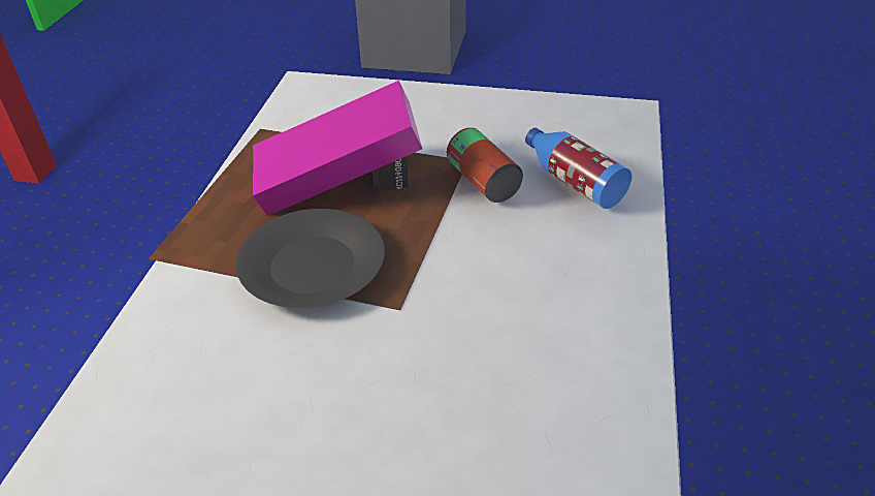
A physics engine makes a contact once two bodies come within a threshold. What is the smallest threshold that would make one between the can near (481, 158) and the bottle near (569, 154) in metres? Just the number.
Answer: 0.050
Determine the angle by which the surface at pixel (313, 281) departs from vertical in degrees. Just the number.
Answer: 90
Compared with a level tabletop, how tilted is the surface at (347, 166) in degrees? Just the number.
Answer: 90
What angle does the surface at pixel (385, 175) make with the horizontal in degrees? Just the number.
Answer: 90
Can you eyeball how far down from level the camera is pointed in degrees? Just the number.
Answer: 42
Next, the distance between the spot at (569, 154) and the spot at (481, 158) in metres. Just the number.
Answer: 0.131
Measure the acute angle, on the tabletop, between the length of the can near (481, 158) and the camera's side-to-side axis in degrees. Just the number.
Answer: 61
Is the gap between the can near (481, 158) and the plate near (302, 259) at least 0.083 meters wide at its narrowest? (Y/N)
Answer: Y
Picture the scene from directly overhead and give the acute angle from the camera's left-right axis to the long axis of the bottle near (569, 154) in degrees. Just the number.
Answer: 53
